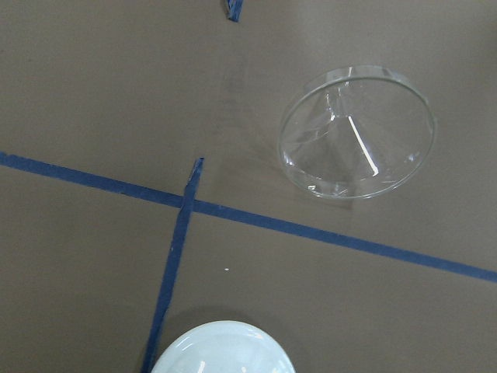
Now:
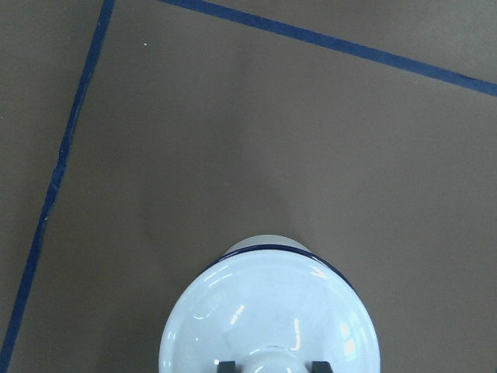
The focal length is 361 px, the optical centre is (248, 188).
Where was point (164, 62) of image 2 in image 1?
[248, 289]
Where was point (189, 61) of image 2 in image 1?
[274, 286]
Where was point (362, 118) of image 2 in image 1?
[438, 327]
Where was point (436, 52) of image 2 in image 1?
[482, 258]
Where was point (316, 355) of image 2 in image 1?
out of view
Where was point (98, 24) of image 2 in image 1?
[170, 251]
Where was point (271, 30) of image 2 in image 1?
[348, 248]
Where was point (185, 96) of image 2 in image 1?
[273, 325]
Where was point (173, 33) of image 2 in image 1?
[255, 257]
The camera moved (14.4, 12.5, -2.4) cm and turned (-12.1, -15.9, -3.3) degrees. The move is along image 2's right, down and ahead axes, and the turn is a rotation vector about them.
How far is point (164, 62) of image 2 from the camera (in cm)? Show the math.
Same point in image 1: (248, 289)
Lens distortion: small
Without the rotation = (248, 289) rotated by (12.1, 15.9, 3.3) degrees = (346, 215)
Shift in x = 346 - 164 = 182 px
Pixels from centre = 346 - 248 = 98 px
Depth = (focal length * move right - pixels from centre * move ahead) / shift = (361 * 14.4 - 98 * (-2.4)) / 182 = (5198.4 - (-235.2)) / 182 = 5433.6 / 182 = 29.9 cm
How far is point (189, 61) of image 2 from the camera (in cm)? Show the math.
Same point in image 1: (274, 286)
Lens distortion: small
Without the rotation = (274, 286) rotated by (12.1, 15.9, 3.3) degrees = (373, 215)
Shift in x = 373 - 189 = 184 px
Pixels from centre = 373 - 248 = 125 px
Depth = (focal length * move right - pixels from centre * move ahead) / shift = (361 * 14.4 - 125 * (-2.4)) / 184 = (5198.4 - (-300)) / 184 = 5498.4 / 184 = 29.9 cm
